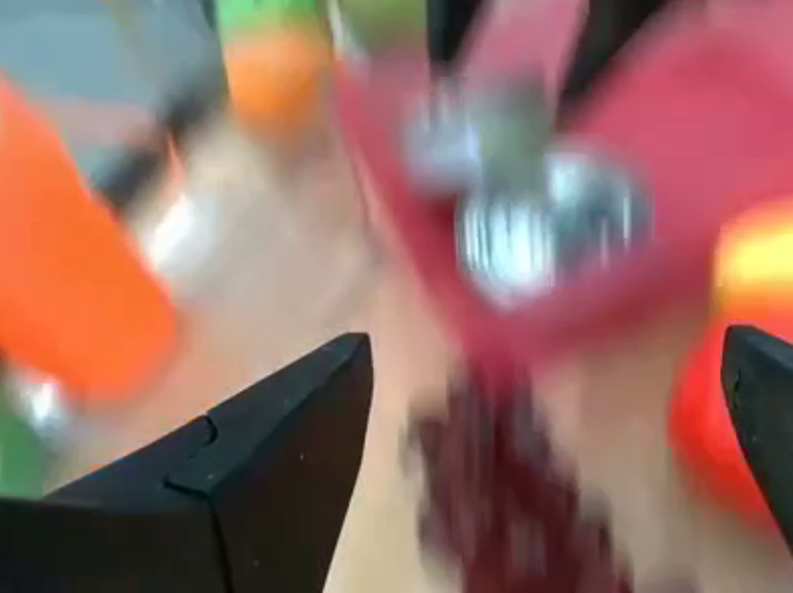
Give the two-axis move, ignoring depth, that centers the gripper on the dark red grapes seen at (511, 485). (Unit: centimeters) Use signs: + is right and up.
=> -0.2, -8.8
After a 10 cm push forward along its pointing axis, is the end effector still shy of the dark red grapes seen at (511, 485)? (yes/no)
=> No
